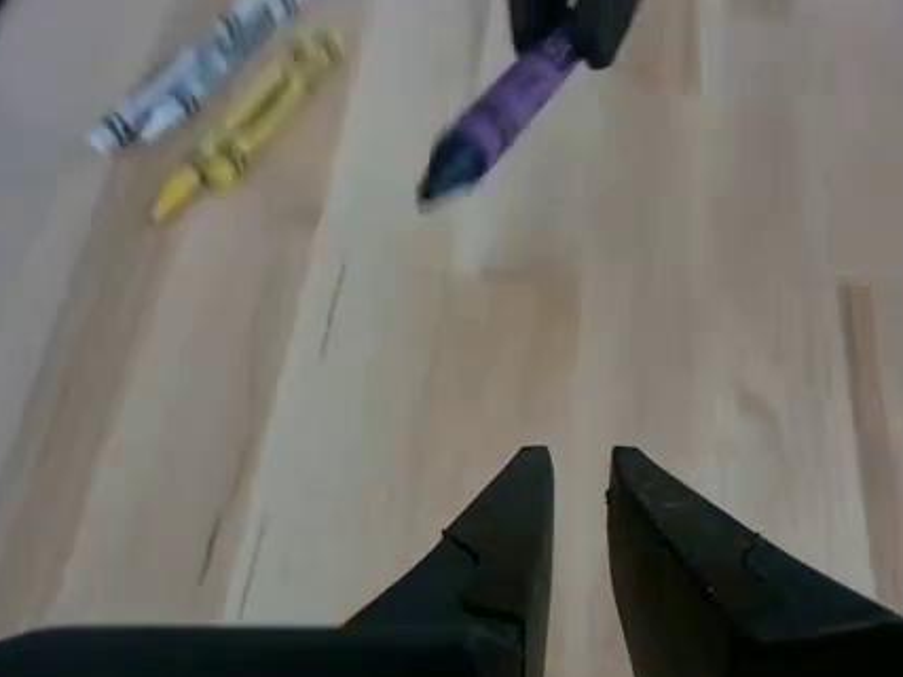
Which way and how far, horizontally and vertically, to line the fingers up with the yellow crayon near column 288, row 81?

Move the gripper 98 millimeters to the left and 67 millimeters up.

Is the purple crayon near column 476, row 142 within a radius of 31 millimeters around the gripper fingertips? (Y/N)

N

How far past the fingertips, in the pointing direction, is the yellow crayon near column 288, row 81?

Approx. 175 millimeters.

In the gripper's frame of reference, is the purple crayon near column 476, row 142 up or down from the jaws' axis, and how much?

The up/down offset of the purple crayon near column 476, row 142 from the tool axis, in gripper coordinates, is 52 millimeters up.

